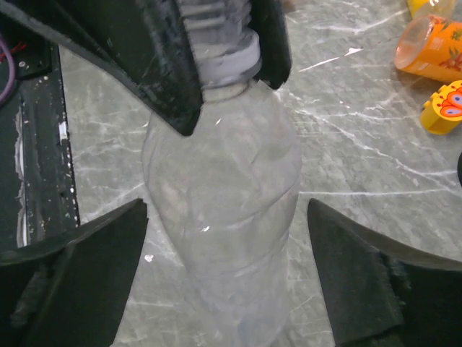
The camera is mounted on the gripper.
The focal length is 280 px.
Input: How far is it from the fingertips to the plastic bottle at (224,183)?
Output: 0.055 m.
